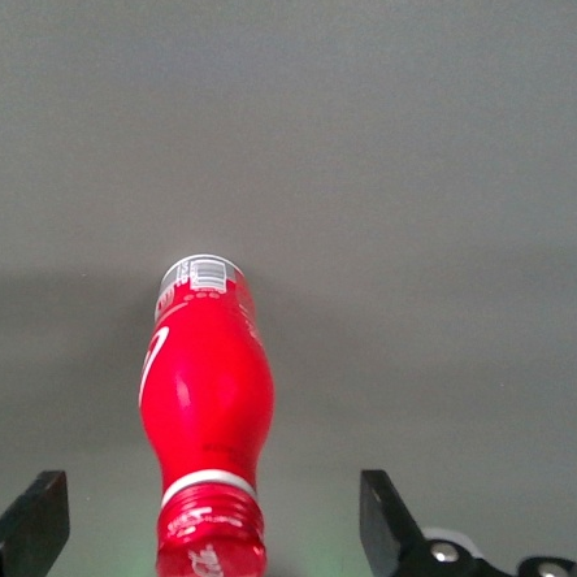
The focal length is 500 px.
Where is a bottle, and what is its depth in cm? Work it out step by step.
Location: (205, 391)
Edges: (146, 429), (268, 429)
Apparent size = 268 - 146 = 122 px
Physical size ≈ 3.9 cm
Distance = focal length · physical size / apparent size = 500 · 3.9 / 122 = 16.0 cm
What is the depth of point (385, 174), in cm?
27.5
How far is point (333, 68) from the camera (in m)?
0.252
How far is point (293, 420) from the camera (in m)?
0.330
